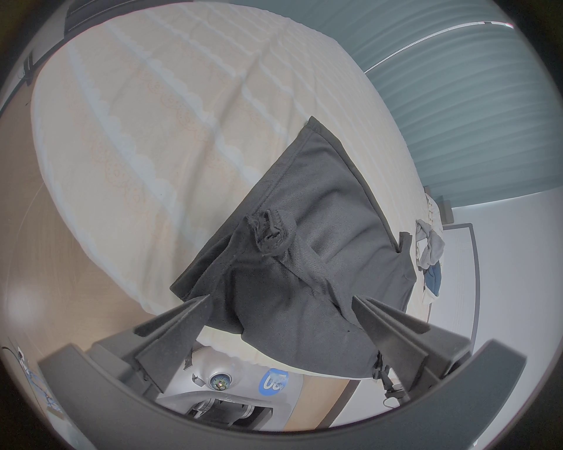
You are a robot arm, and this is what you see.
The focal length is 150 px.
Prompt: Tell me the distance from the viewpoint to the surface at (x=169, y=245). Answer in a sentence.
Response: The distance from the camera to the surface at (x=169, y=245) is 9.9 centimetres.

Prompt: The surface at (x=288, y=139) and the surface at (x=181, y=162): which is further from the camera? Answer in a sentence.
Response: In this photo, of the surface at (x=288, y=139) and the surface at (x=181, y=162), the more distant one is the surface at (x=288, y=139).

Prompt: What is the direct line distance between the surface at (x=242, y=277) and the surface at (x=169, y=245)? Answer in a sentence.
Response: Going straight from the surface at (x=242, y=277) to the surface at (x=169, y=245) covers 6.4 centimetres.

